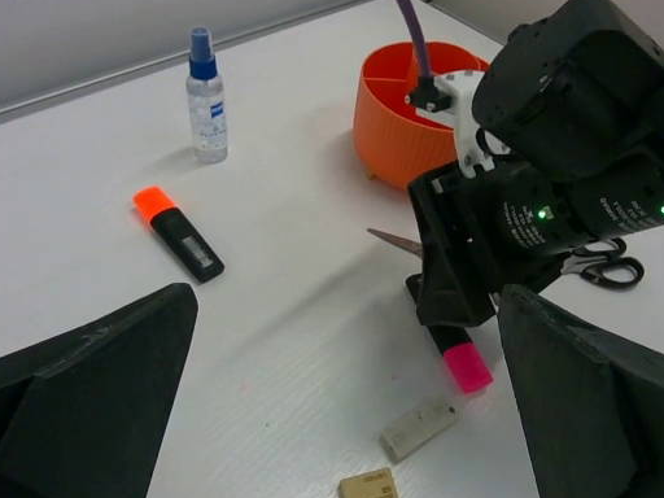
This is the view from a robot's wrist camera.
Operator: How far ahead of the fingertips, in the direction they point, is the grey eraser at column 419, row 428?
A: 2.3 inches
B: 1.3 inches
Robot: B
Operator: What's the approach-axis offset to the bottle from the fingertips?
A: 11.3 inches
B: 7.7 inches
C: 5.2 inches
Robot: A
Operator: Which way, and how far, should the hand shift sideways to be centered on the grey eraser at column 419, row 428?
A: left by 1.7 inches
B: right by 1.7 inches
Robot: B
Operator: How much space is there between your fingertips and the beige eraser at column 370, row 492?
A: 13.3 inches
B: 8.2 inches
Robot: B
Operator: Would you say the bottle is left or right of the gripper?
A: right
B: left
Robot: B
